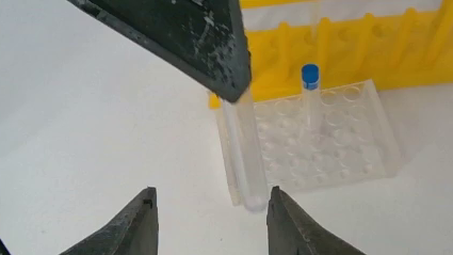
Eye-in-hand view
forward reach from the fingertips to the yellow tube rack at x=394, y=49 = 9.3 in
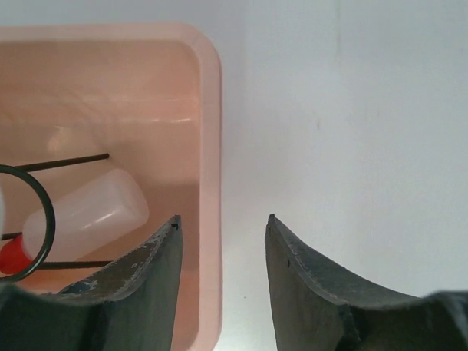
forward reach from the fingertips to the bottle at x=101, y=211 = 3.6 in
